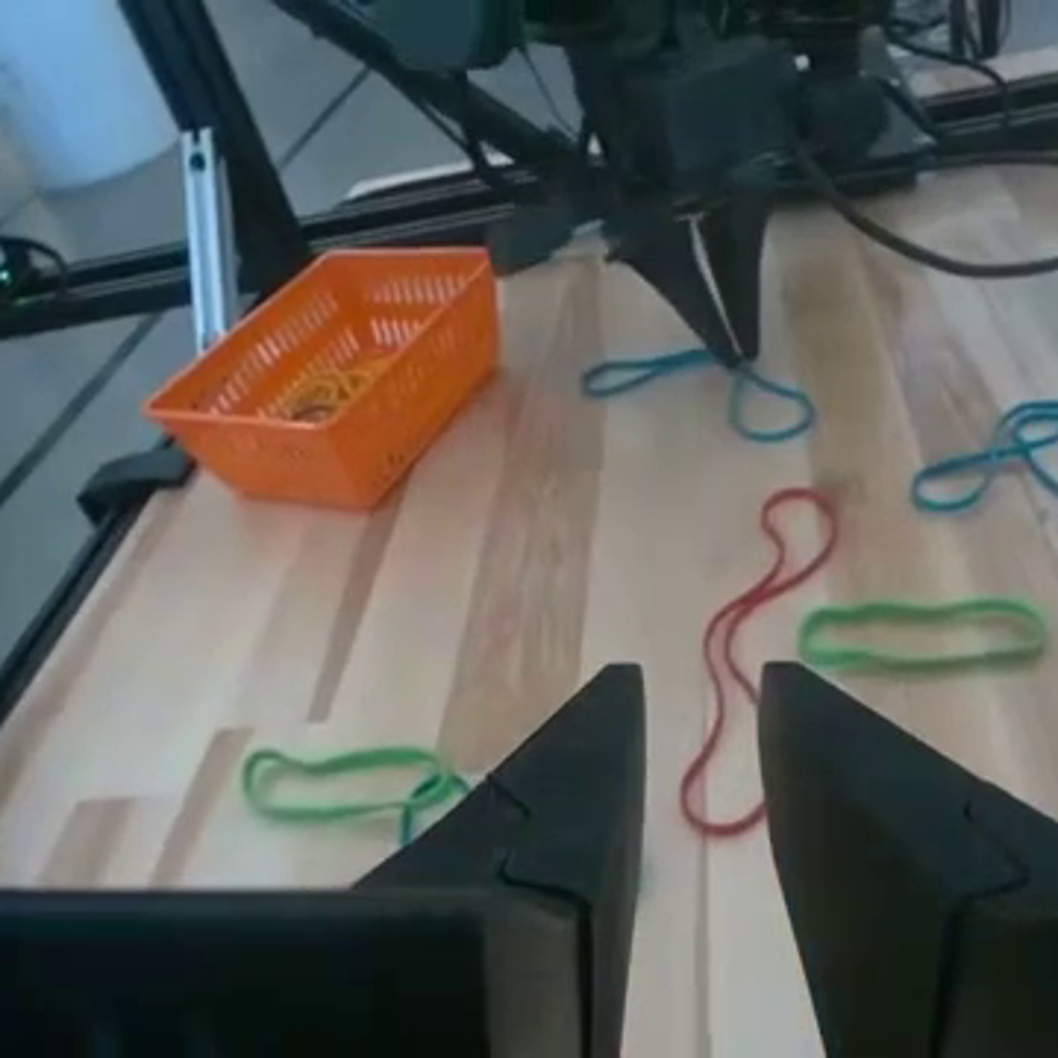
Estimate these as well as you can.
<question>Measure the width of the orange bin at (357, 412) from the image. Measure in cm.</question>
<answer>15.9</answer>
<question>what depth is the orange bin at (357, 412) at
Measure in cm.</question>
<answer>39.7</answer>
